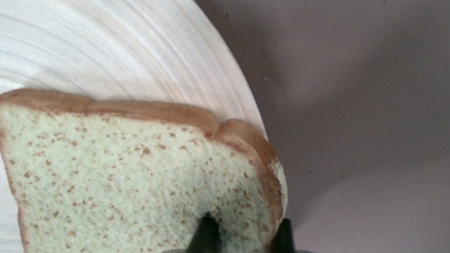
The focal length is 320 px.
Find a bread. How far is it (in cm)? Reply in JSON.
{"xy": [126, 186], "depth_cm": 14.9}
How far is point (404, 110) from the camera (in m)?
0.192
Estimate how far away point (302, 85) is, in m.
0.184
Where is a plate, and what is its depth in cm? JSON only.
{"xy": [101, 44], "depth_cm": 14.4}
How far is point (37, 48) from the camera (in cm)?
14.6
